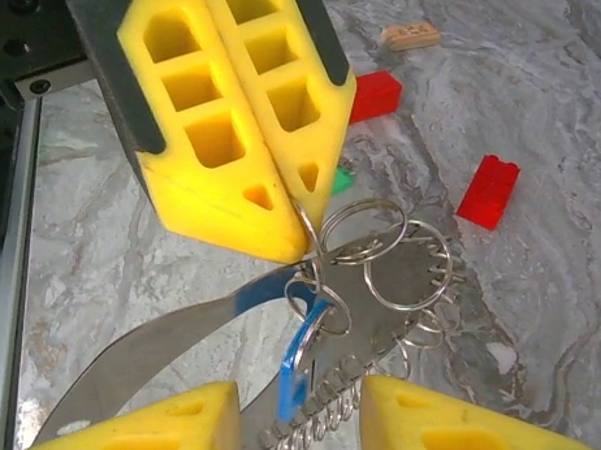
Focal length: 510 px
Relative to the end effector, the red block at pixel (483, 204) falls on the right.
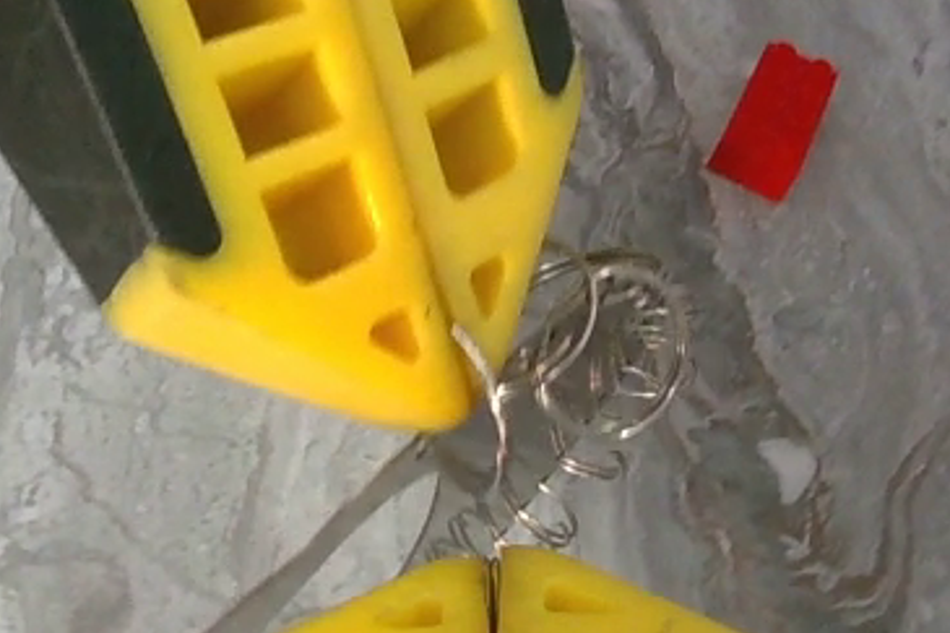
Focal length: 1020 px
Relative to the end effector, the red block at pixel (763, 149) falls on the right.
